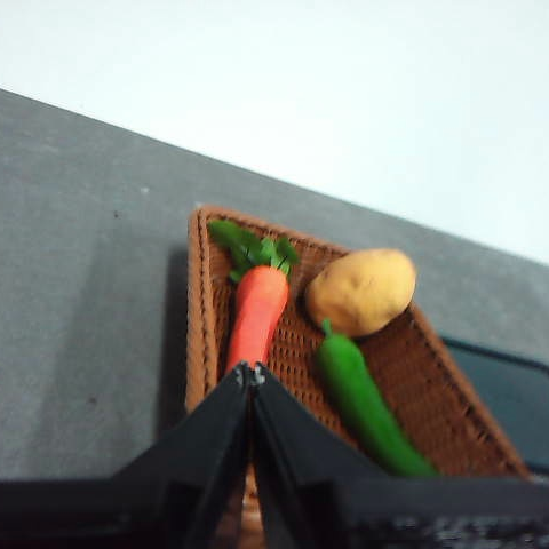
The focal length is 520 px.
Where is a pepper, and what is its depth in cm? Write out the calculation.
Position in the image: (367, 400)
Opposite edges: (343, 421), (382, 396)
Apparent size = √((382 - 343)² + (421 - 396)²) = 46 px
Physical size ≈ 3.0 cm
Depth = focal length · physical size / apparent size = 520 · 3.0 / 46 = 33.9 cm
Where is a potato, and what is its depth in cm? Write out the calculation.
Position in the image: (361, 292)
Opposite edges: (310, 318), (414, 266)
Apparent size = √((414 - 310)² + (318 - 266)²) = 116 px
Physical size ≈ 9.2 cm
Depth = focal length · physical size / apparent size = 520 · 9.2 / 116 = 41.2 cm
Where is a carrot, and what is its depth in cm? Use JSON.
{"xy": [259, 315], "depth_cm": 35.2}
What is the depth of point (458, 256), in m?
0.822
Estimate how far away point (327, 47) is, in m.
0.724
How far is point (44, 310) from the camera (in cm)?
34.4
